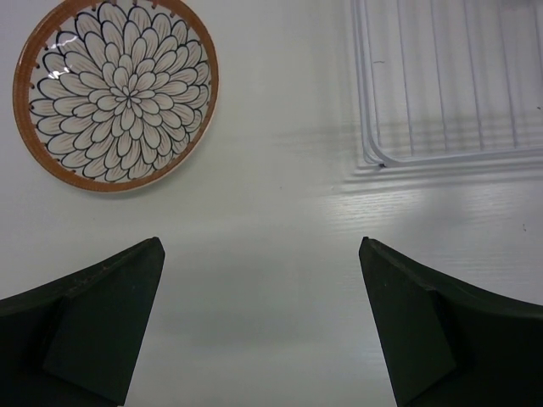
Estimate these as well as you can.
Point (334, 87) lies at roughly 33.1 cm from the camera.
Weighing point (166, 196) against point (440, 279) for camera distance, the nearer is point (440, 279).
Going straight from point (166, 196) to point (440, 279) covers 28.8 cm.
